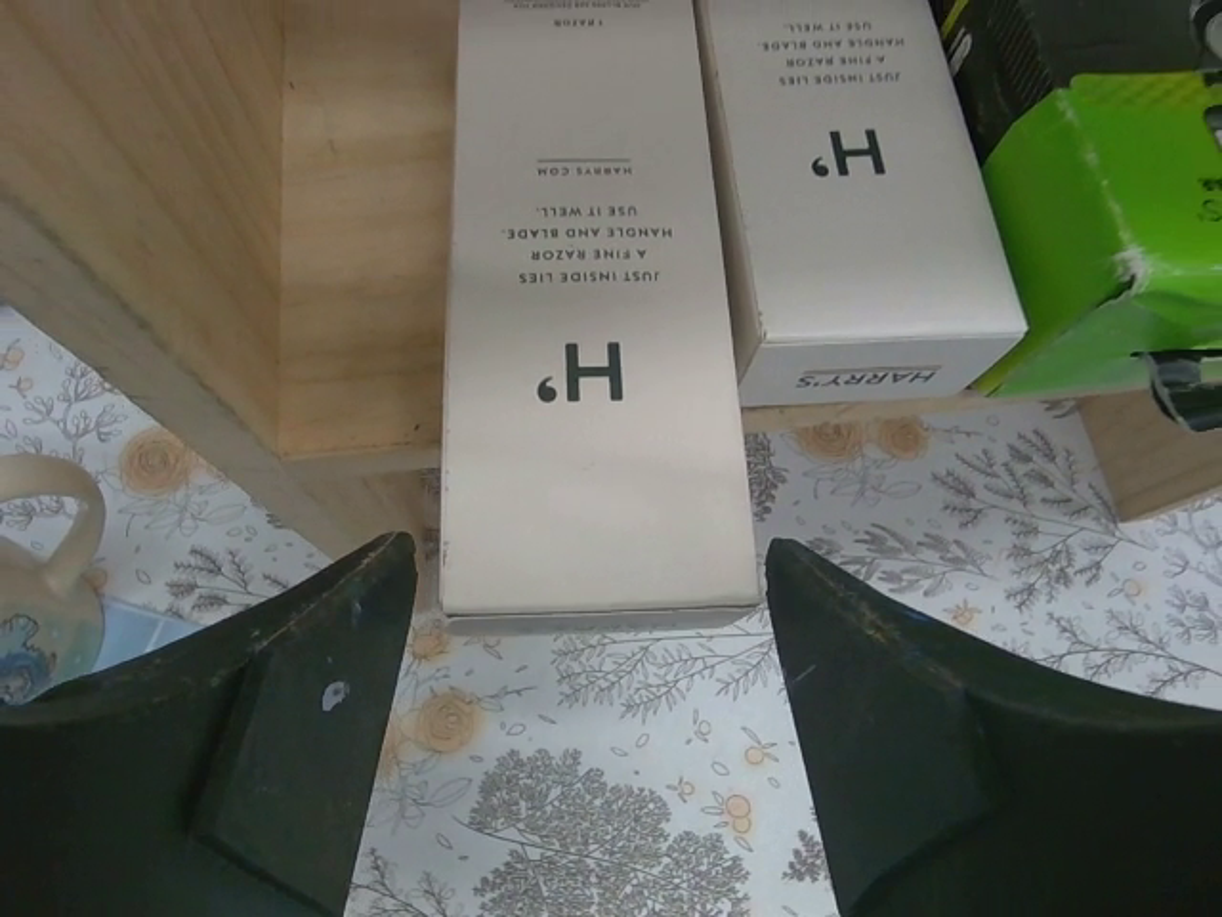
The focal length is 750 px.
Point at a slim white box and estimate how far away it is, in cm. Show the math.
Position in the image: (871, 287)
Edge pixels: (720, 209), (980, 180)
Apparent span = √((980 - 720)² + (209 - 180)²) = 262 px
Actual span ≈ 5.7 cm
Depth = focal length × actual span / apparent span = 750 × 5.7 / 262 = 16.3 cm
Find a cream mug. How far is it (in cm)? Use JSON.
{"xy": [48, 606], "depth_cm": 31.4}
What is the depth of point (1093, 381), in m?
0.170
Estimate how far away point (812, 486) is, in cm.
40.2
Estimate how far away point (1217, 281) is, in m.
0.135
